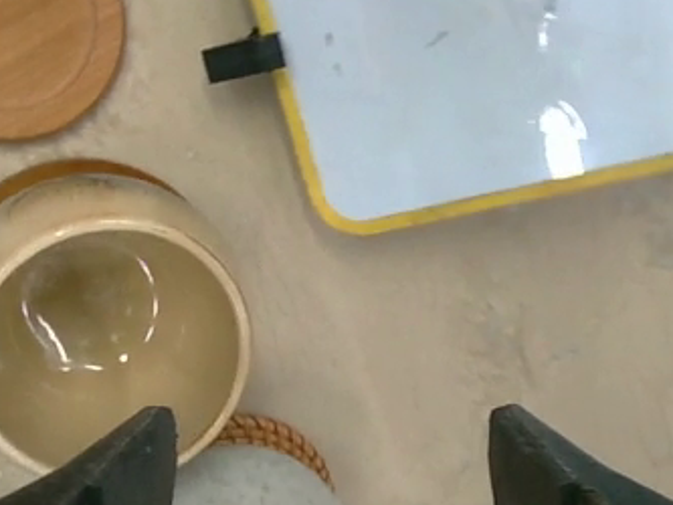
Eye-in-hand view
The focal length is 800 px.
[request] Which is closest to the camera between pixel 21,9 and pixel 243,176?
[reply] Pixel 21,9
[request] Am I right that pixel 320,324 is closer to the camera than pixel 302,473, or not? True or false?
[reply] False
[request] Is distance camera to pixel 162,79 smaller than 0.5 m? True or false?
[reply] True
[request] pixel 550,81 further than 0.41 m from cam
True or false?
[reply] False
